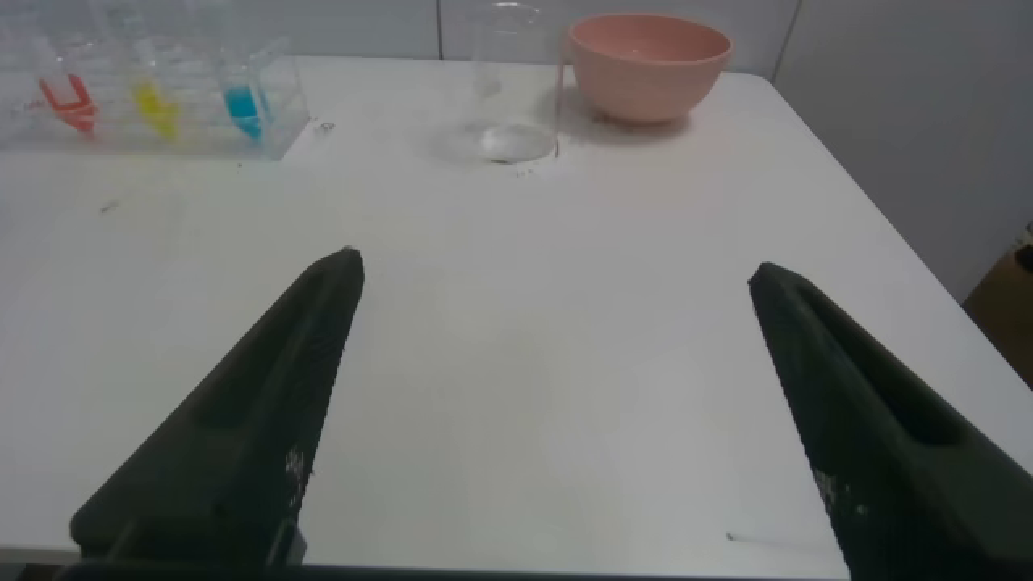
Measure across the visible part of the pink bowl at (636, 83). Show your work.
Real span ≈ 12.7 cm
Edge pixels: (573, 69), (722, 69)
Apparent span = 722 − 573 = 149 px
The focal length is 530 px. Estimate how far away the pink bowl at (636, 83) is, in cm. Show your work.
Depth = focal length × real span ÷ apparent span = 530 × 12.7 ÷ 149 = 45.2 cm
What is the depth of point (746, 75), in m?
0.621
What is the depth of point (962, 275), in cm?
78.4
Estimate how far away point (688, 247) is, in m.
0.362
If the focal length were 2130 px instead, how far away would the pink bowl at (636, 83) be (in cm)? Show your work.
Depth = focal length × real span ÷ apparent span = 2130 × 12.7 ÷ 149 = 181.6 cm
